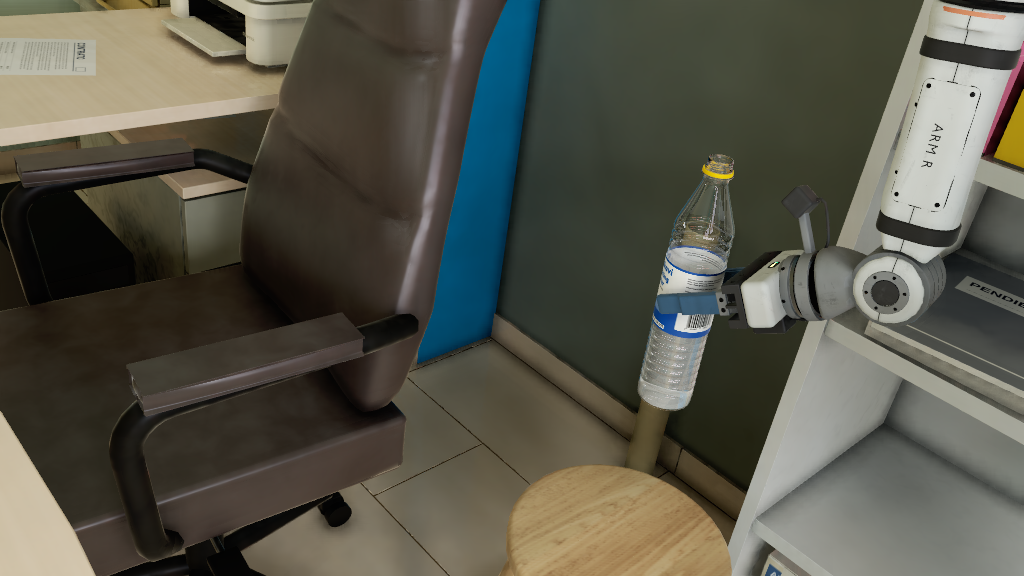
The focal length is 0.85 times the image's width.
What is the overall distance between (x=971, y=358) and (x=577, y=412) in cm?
116.2

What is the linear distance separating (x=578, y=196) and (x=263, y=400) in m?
0.97

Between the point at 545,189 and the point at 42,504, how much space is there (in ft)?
4.79

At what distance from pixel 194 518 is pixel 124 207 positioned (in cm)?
104.1

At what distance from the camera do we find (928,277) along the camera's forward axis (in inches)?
30.26

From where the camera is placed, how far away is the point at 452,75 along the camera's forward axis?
1.03 metres

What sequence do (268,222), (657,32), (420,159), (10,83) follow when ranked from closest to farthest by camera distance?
(420,159)
(268,222)
(10,83)
(657,32)

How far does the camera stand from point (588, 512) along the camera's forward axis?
1161 millimetres

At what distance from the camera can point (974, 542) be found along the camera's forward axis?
127.7 cm

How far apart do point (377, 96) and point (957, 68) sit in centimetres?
66.9

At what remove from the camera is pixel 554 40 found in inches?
73.65

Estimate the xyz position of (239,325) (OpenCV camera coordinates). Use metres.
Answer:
(-0.411, 0.057, 1.315)

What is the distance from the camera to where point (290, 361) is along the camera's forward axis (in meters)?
0.93

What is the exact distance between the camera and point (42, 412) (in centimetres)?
109.8

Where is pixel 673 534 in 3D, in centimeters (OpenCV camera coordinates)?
(21.2, 32.4, 114.6)

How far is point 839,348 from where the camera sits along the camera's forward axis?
1166mm

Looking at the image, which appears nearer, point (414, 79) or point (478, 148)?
point (414, 79)

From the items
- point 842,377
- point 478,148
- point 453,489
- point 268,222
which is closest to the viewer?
point 842,377

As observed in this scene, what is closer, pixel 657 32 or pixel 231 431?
pixel 231 431

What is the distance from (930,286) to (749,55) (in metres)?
0.87

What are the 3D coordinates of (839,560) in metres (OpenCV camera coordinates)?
(0.455, 0.378, 1.210)

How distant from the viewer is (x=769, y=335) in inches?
65.13

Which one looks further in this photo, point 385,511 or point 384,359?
point 385,511
